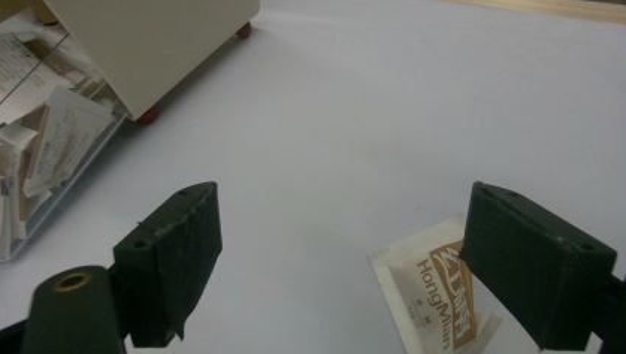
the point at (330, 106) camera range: 23 centimetres
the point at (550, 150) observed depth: 19 centimetres
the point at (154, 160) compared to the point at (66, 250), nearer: the point at (66, 250)
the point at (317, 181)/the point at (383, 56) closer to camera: the point at (317, 181)
